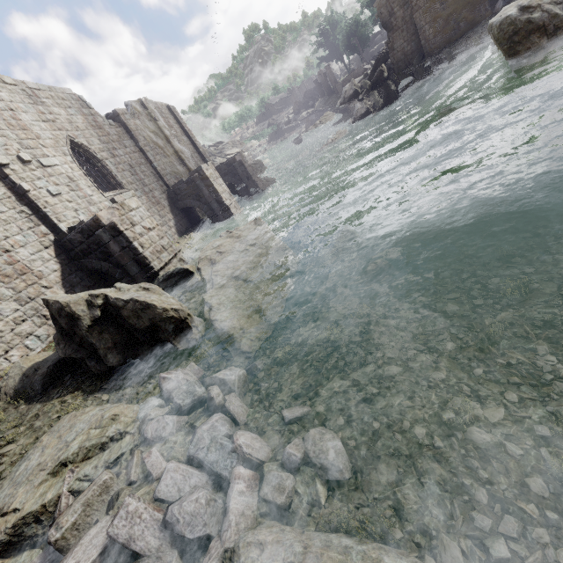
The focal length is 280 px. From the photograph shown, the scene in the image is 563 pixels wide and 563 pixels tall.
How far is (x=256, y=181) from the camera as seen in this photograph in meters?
28.2

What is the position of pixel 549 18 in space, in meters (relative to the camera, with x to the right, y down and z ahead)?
(9.00, -8.83, 9.46)

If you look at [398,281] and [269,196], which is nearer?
[398,281]

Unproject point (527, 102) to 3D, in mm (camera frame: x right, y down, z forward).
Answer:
(9492, -6911, 10867)

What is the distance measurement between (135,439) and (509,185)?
10441 millimetres

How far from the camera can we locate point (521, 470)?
281 centimetres

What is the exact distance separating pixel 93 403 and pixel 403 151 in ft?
54.3

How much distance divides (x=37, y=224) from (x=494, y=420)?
1456 cm

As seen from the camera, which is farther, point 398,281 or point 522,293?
point 398,281

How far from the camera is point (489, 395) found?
11.5 ft

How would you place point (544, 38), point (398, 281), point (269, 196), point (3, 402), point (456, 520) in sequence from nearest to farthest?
point (456, 520)
point (398, 281)
point (3, 402)
point (544, 38)
point (269, 196)

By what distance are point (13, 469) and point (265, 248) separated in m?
7.60

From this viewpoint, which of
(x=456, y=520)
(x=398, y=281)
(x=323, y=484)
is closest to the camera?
(x=456, y=520)

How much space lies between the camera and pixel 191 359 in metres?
6.59

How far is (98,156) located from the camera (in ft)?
50.4

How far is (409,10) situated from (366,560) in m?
37.6

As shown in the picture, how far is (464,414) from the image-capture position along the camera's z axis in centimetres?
338

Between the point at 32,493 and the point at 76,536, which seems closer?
the point at 76,536

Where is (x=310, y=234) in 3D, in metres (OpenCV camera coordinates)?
(1.13, -1.81, 10.81)

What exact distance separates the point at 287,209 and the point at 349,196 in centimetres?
367

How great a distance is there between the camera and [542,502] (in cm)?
256

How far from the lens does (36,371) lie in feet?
24.0

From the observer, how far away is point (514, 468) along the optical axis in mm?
2840
